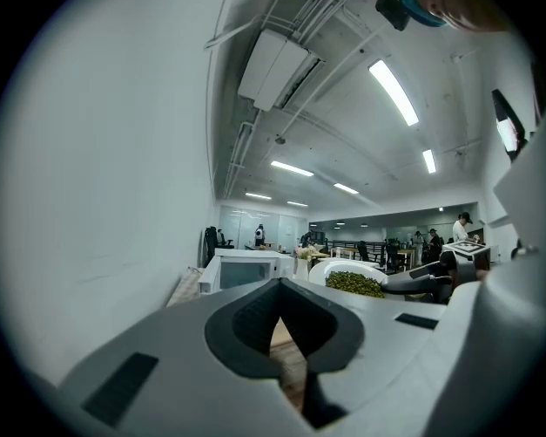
### Where along the depth axis is point (227, 118), counting from the camera (cm)?
Approximately 210 centimetres.

### So is point (321, 161) further from the camera than 200 centimetres, would you say? Reply YES or NO.
YES

### What's nearer the camera in this picture, point (330, 142) or point (285, 191)?
Point (330, 142) is closer.

### What's the camera's distance to point (165, 191) (cm)?
The camera is 63 centimetres from point (165, 191).

